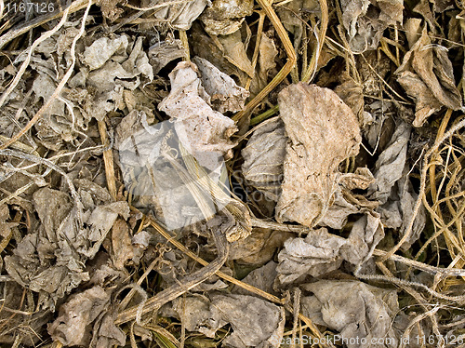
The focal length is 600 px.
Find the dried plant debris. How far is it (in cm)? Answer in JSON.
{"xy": [313, 150], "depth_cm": 35.0}
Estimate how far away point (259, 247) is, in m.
0.38
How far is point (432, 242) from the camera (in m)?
0.39
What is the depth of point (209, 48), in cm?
35.9
